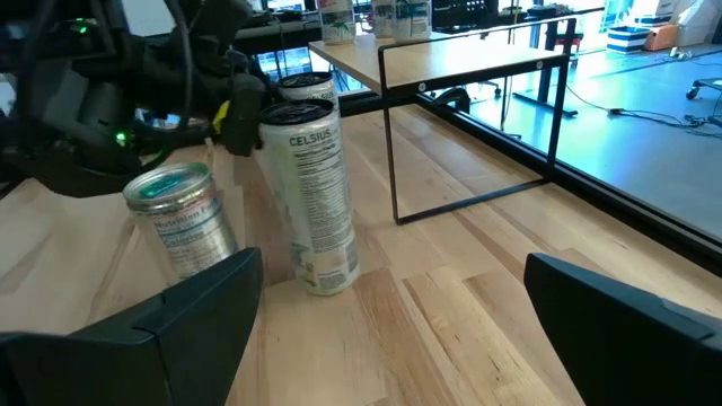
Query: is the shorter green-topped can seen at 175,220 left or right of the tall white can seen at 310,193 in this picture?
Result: left
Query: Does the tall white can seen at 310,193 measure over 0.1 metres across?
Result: no
